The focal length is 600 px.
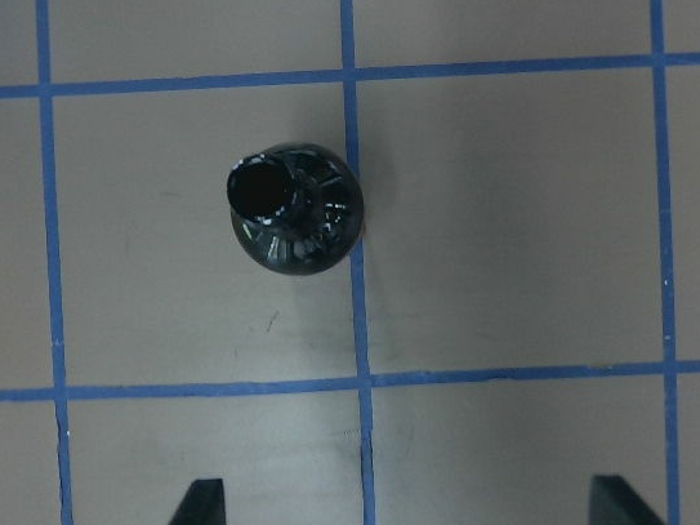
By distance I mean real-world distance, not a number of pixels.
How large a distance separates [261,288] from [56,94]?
222 mm

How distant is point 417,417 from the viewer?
469 millimetres

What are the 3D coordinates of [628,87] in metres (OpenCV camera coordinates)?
(0.217, -0.136, 0.463)

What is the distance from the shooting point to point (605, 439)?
0.47 metres

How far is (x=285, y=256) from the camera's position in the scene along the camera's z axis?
0.31 metres

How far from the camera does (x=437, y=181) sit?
0.47 metres

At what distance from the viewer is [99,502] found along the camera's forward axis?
1.563ft

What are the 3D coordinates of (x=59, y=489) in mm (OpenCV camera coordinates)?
(-233, 183, 478)

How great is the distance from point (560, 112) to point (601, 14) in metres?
0.08

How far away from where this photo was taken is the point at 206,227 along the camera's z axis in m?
0.47

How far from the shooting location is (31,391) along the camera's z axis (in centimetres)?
47.8

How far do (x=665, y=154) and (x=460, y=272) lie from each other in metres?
0.18

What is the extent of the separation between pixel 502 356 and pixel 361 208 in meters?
0.20

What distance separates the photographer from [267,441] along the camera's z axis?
0.47 meters

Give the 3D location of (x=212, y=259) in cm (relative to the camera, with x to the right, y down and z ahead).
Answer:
(-10.9, -0.2, 47.2)

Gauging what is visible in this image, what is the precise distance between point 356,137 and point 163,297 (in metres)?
0.20

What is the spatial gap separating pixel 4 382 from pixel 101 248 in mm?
134

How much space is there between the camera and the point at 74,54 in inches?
18.66
